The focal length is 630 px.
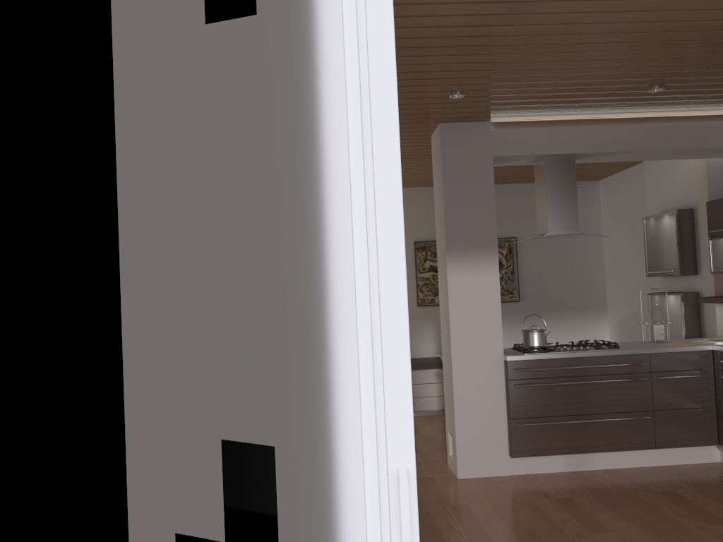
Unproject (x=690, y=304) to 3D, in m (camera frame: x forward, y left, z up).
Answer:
(5.59, -2.93, -0.30)

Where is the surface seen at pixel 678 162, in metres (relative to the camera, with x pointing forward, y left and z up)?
(5.84, -2.95, 1.01)

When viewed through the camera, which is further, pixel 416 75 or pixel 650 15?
pixel 416 75

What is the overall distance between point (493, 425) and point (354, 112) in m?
3.89

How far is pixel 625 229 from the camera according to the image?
7248 mm

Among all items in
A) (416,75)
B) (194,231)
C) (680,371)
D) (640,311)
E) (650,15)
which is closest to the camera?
(194,231)

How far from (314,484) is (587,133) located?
14.2 ft

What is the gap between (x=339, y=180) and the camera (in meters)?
1.27

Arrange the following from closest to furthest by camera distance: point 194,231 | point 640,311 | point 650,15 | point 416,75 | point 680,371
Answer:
point 194,231 < point 650,15 < point 416,75 < point 680,371 < point 640,311

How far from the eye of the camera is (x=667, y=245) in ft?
19.0

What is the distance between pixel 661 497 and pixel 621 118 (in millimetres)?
2800

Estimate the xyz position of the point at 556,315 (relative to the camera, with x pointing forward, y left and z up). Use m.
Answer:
(7.77, -2.41, -0.55)

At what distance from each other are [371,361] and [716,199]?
5.20 m

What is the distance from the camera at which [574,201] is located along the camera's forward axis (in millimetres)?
4907

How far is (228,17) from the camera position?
1271mm

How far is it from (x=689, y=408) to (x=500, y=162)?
2.38 metres

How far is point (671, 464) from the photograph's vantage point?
4789 millimetres

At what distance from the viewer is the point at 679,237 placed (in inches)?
221

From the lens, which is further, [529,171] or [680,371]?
[529,171]

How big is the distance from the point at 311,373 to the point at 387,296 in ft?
0.73

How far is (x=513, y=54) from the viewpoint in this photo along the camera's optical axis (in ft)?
11.3

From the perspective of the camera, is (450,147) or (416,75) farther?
(450,147)

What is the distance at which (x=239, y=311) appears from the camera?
1.25 metres
